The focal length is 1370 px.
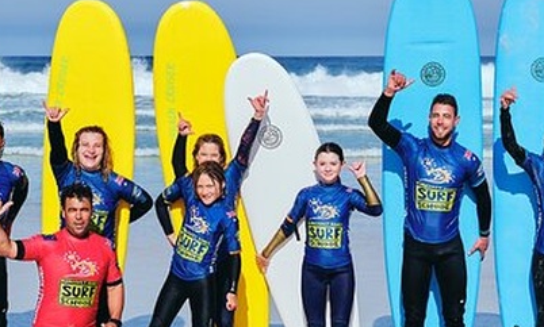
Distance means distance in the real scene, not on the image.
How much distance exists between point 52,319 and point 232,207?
39.1 inches

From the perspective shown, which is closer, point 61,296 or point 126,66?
point 61,296

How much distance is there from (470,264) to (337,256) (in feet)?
2.57

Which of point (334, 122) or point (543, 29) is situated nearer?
point (543, 29)

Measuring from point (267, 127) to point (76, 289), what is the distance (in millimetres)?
1463

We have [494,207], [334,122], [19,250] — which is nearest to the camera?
[19,250]

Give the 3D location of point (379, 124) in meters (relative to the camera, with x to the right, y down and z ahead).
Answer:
(0.49, -0.17, 6.18)

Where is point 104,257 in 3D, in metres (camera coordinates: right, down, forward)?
(-0.71, 0.40, 5.80)

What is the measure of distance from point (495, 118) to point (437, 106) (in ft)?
1.60

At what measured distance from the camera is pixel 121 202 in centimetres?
645

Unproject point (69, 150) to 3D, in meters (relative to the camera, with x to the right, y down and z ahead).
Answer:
(-1.07, -0.07, 7.24)

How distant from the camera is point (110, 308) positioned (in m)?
5.85

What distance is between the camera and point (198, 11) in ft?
22.8

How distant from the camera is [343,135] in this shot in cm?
2000

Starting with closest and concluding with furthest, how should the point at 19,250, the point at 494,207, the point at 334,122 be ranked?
the point at 19,250, the point at 494,207, the point at 334,122

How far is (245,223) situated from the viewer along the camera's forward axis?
6838 mm

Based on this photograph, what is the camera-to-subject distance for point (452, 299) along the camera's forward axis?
20.4 ft

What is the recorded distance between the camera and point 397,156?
670cm

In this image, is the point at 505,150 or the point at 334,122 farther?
the point at 334,122

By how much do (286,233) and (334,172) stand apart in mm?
398

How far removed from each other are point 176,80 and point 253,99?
0.51m

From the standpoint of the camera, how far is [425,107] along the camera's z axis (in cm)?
665

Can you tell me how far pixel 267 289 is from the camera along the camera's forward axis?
6953mm
